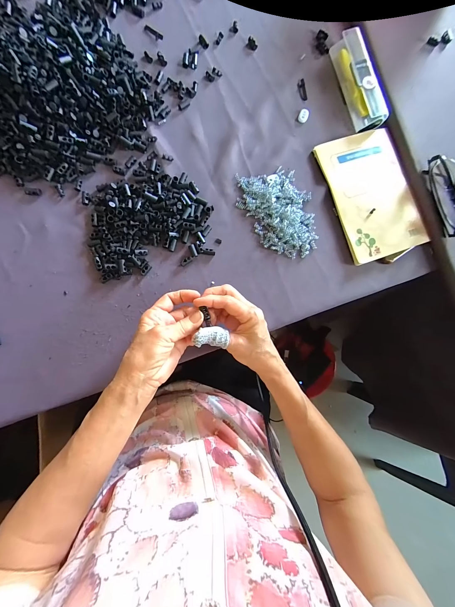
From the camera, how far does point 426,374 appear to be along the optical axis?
0.486 meters

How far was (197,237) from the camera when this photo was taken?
356mm

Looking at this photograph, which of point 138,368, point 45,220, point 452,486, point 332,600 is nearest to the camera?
point 332,600

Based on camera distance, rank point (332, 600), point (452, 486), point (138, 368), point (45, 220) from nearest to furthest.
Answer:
1. point (332, 600)
2. point (138, 368)
3. point (45, 220)
4. point (452, 486)

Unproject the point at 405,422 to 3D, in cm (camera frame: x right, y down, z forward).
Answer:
(41.3, 27.6, 55.2)

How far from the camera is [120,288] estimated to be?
0.343 m

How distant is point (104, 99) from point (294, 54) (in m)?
0.330

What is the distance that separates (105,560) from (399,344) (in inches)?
24.12

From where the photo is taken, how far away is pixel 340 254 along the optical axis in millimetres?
388

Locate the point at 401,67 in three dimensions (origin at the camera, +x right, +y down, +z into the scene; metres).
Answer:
(0.312, -0.424, 0.428)

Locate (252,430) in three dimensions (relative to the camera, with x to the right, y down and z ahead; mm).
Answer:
(40, 200, 375)

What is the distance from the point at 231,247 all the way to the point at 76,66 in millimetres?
316

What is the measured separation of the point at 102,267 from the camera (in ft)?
1.104

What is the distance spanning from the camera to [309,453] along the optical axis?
0.318 m

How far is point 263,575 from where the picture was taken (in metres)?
0.172

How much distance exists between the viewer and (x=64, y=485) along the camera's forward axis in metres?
0.238

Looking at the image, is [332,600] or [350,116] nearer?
[332,600]

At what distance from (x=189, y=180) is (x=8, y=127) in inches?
9.62

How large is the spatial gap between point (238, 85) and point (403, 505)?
82.93 inches

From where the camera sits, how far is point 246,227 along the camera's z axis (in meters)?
0.372

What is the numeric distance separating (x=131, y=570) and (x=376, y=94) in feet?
2.146

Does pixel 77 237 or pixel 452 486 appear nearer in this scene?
pixel 77 237
